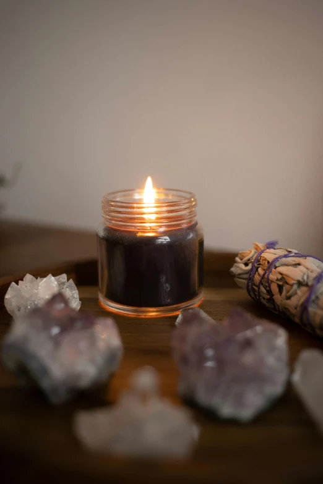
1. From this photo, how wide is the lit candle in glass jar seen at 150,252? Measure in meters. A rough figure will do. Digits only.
0.06
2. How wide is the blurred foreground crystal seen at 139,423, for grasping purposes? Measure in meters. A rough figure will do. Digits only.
0.05
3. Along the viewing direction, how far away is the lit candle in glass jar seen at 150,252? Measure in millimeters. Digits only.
428
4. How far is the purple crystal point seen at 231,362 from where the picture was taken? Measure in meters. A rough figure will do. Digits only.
0.34
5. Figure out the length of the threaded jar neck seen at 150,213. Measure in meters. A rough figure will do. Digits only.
0.06
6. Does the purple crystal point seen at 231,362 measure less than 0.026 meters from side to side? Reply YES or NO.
NO
